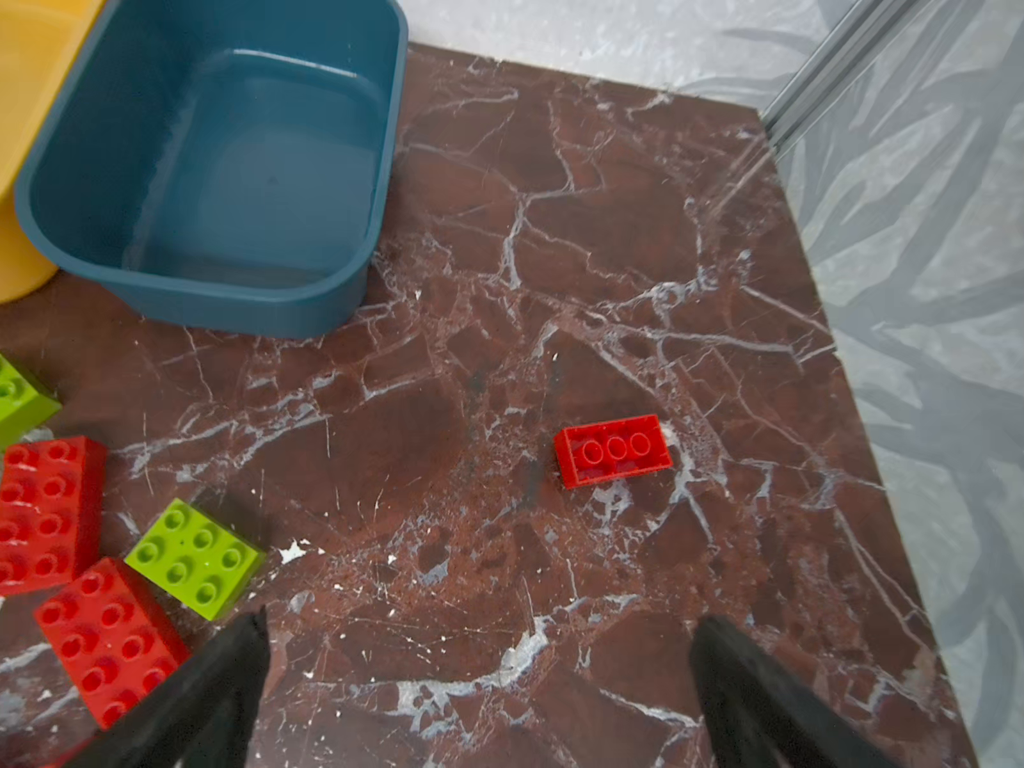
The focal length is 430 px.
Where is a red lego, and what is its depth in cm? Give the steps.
Position in the image: (603, 452)
Edge pixels: (558, 460), (664, 439)
Size in the image = √((664 − 558)² + (460 − 439)²) = 108 px
Real size ≈ 6.9 cm
Distance from the camera = focal length × real size / size in the image = 430 × 6.9 / 108 = 27.5 cm
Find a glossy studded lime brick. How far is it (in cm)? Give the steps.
Position in the image: (189, 555)
Edge pixels: (150, 529), (242, 591)
Size in the image = √((242 − 150)² + (591 − 529)²) = 111 px
Real size ≈ 5.2 cm
Distance from the camera = focal length × real size / size in the image = 430 × 5.2 / 111 = 20.1 cm
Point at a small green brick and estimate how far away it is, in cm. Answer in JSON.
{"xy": [1, 414], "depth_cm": 21.1}
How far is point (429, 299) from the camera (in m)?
0.295
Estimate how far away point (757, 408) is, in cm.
31.6
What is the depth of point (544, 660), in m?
0.234
